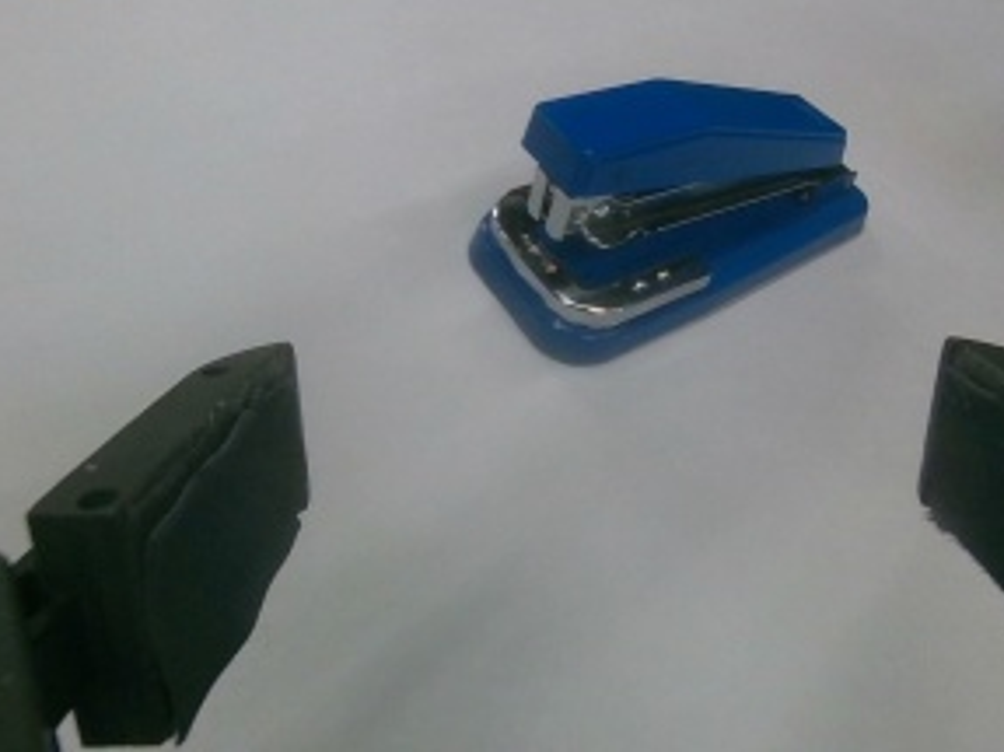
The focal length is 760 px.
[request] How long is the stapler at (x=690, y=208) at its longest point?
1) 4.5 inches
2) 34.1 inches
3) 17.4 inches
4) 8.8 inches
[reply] 1) 4.5 inches
